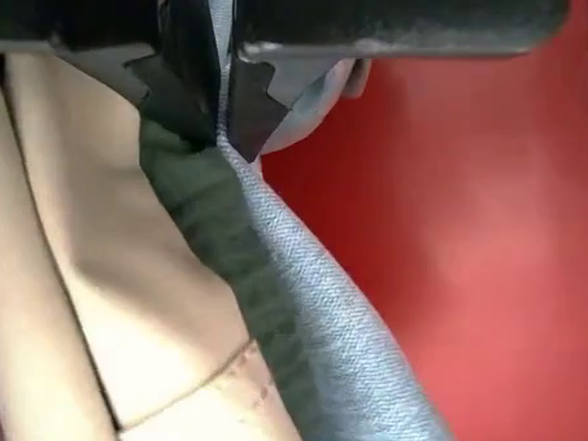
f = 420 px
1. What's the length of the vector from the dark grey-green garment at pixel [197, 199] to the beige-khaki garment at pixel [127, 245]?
2.0 centimetres
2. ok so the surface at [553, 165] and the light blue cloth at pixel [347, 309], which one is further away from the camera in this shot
the surface at [553, 165]
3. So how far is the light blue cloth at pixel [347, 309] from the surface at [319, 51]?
6.3 centimetres
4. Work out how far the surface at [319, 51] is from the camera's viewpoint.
3.5 centimetres
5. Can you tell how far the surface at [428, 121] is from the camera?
20.4 centimetres
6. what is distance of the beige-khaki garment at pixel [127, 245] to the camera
7.2 centimetres
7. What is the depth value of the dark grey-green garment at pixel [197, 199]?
8.9 centimetres
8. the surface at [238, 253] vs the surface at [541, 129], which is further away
the surface at [541, 129]
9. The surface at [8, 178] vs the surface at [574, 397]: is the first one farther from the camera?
no
